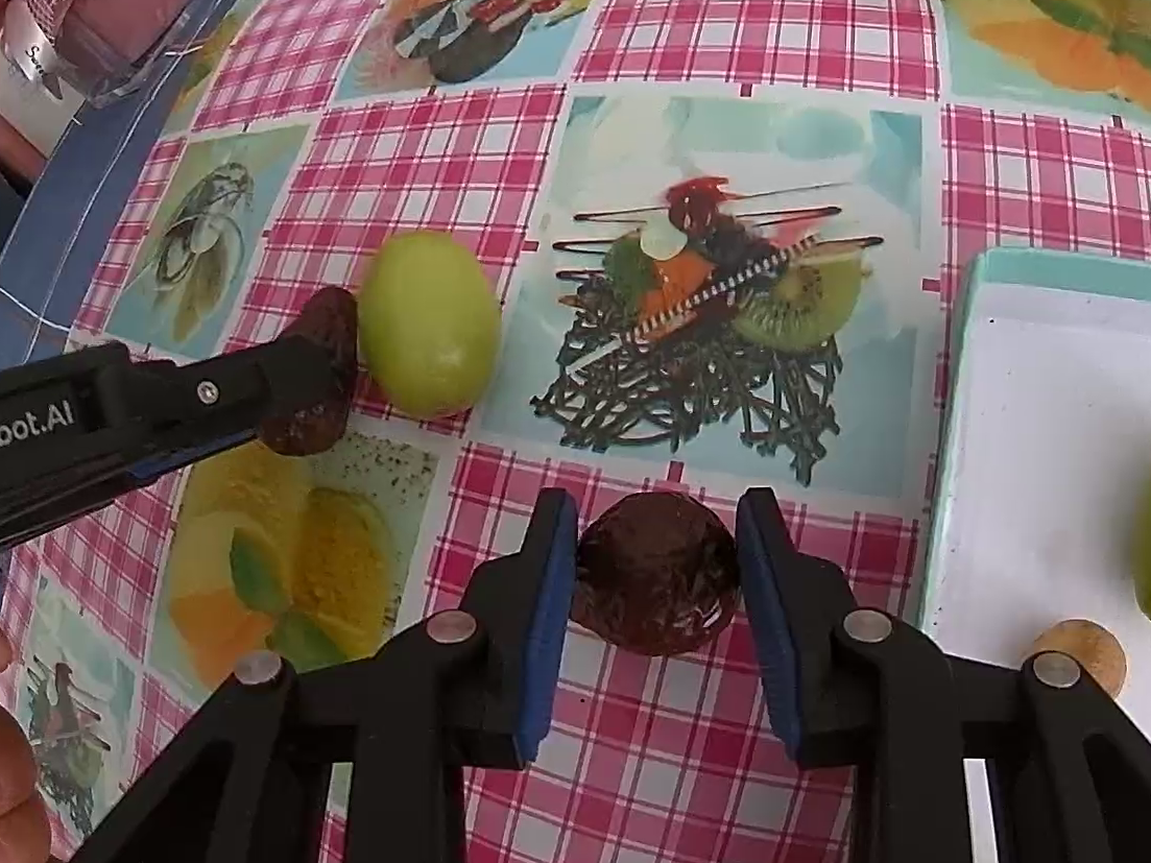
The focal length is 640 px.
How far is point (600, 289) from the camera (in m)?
0.178
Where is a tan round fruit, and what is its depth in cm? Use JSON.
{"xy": [1083, 640], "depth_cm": 9.9}
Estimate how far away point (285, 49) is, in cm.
26.7
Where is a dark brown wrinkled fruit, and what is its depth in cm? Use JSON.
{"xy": [654, 565], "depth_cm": 11.3}
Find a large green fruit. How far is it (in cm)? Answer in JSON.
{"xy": [429, 310], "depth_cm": 15.3}
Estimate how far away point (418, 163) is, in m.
0.213
